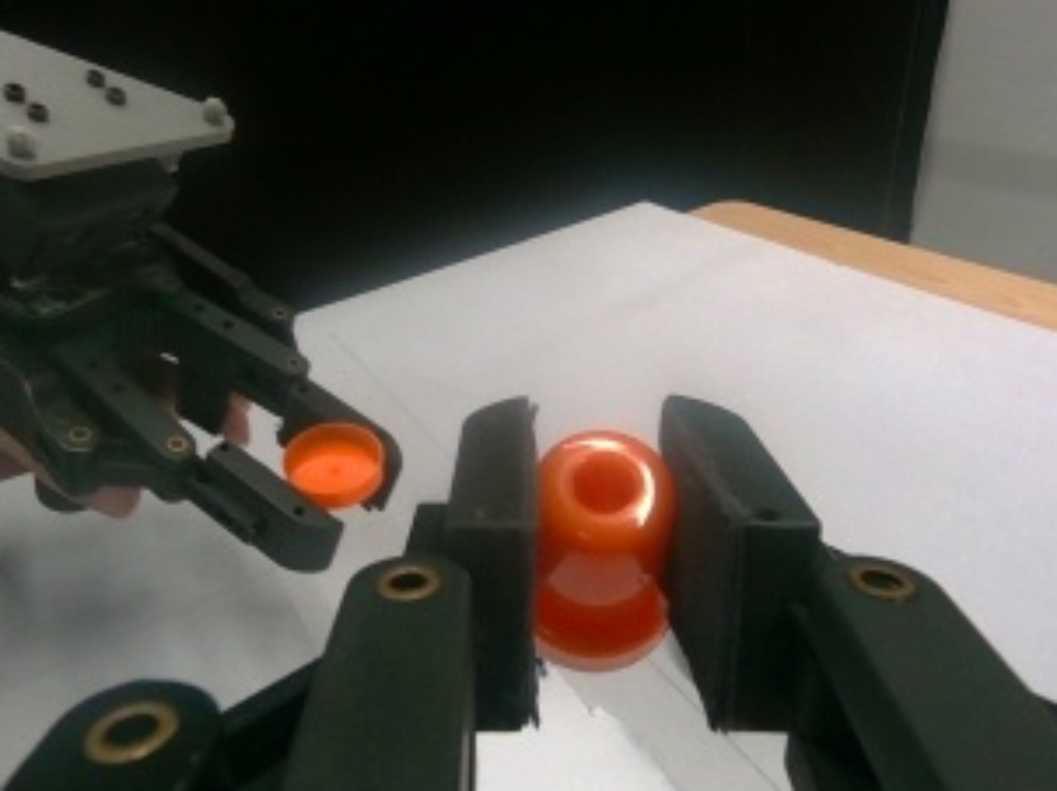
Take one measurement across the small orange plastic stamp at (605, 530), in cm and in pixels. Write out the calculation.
True size: about 3.0 cm
Endpoints: (601, 670), (609, 432)
Size in the image = sqrt((609 - 601)^2 + (670 - 432)^2) = 238 px
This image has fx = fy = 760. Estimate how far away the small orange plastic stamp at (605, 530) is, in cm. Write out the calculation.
Depth = focal length * true size / size in the image = 760 * 3.0 / 238 = 9.6 cm
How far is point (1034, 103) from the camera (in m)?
1.450
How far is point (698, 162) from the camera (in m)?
1.083
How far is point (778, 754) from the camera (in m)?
0.216
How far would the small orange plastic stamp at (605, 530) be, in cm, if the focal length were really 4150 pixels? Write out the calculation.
Depth = focal length * true size / size in the image = 4150 * 3.0 / 238 = 52.3 cm
